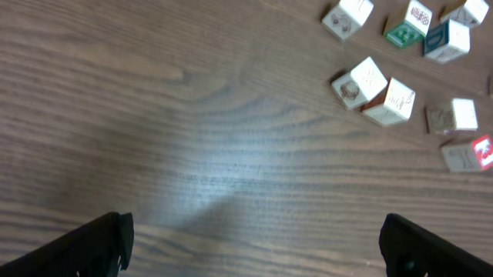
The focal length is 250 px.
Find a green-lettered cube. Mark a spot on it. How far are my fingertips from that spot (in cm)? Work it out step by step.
Where the fingertips would meet: at (245, 228), depth: about 9.5 cm
Green-lettered cube: at (408, 23), depth: about 25.1 cm
Forward = object depth - fingertip depth = 25.1 - 9.5 = 15.6 cm
Right of the fingertips: about 16.4 cm
Down from the fingertips: about -15.2 cm
Distance = sqrt(forward^2 + right^2 + down^2) = sqrt(15.6^2 + 16.4^2 + (-15.2)^2) = 27.3 cm
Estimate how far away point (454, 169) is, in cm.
27.0
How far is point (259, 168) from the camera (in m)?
0.207
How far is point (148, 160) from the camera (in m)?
0.183
